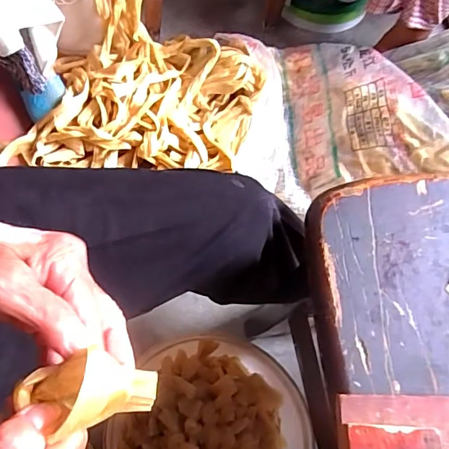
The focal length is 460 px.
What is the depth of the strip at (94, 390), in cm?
22.7
